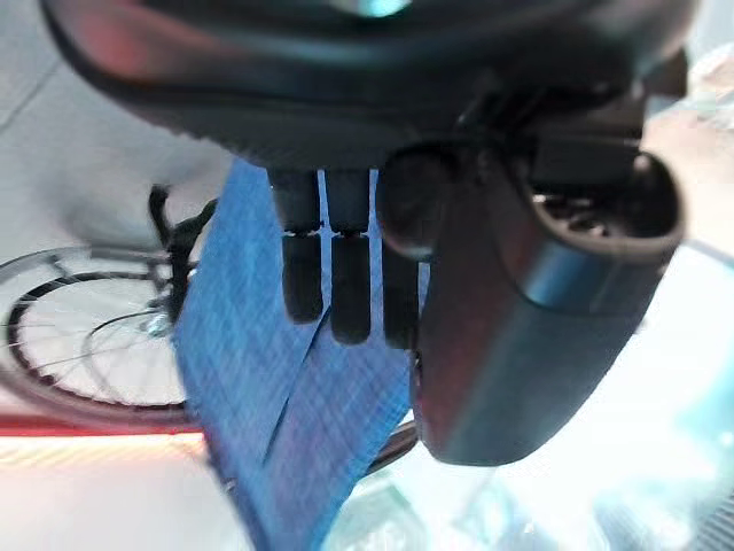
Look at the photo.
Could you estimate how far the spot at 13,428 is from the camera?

90.2 centimeters.

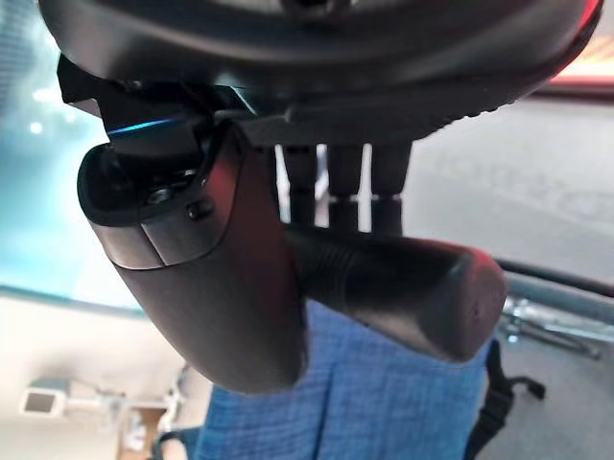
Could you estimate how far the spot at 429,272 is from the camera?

7.3 centimeters.

